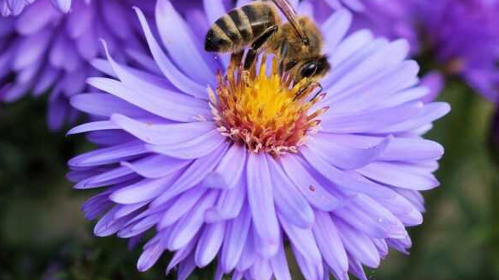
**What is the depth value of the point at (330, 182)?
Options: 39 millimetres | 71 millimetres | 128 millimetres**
128 millimetres

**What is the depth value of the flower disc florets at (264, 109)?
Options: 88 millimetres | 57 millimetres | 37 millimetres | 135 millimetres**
135 millimetres

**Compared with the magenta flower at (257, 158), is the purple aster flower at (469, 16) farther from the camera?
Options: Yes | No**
Yes

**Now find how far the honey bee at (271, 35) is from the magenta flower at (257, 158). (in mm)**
14 millimetres

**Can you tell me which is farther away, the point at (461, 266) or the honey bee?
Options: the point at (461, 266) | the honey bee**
the point at (461, 266)

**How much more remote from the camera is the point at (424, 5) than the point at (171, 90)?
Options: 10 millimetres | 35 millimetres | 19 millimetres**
35 millimetres

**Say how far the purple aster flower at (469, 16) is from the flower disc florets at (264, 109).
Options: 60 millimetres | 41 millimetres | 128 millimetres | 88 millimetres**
41 millimetres

